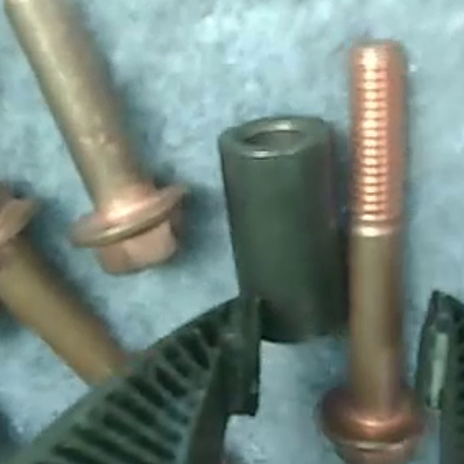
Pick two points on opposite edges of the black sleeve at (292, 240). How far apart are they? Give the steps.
Real size ≈ 3.7 cm
Edge pixels: (275, 116), (307, 339)
Size in the image = √((307 - 275)² + (339 - 116)²) = 225 px
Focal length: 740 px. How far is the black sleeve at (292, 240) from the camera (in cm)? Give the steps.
Depth = focal length × real size / size in the image = 740 × 3.7 / 225 = 12.2 cm
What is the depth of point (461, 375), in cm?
10.6
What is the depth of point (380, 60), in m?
0.111
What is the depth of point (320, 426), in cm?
13.4
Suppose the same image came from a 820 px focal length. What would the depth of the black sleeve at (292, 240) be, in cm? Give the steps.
Depth = focal length × real size / size in the image = 820 × 3.7 / 225 = 13.5 cm
